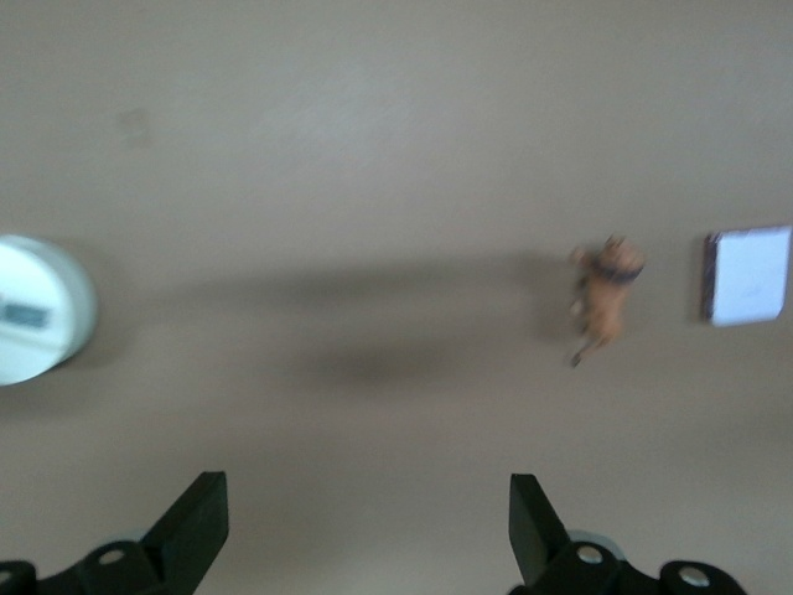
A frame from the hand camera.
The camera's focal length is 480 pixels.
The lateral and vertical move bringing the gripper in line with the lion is 184 millimetres to the right and 47 millimetres up.
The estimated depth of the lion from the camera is 407 millimetres.
